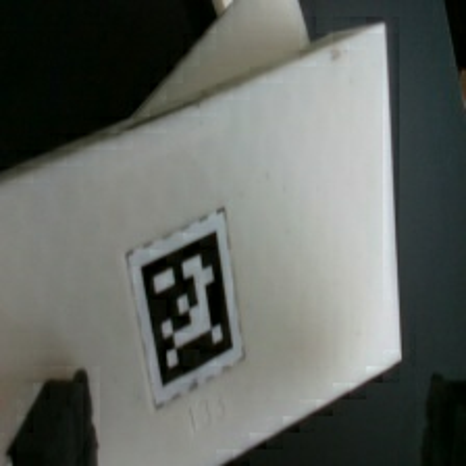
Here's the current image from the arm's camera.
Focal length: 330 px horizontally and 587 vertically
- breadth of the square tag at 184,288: 0.024 meters.
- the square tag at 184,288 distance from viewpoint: 0.084 meters.
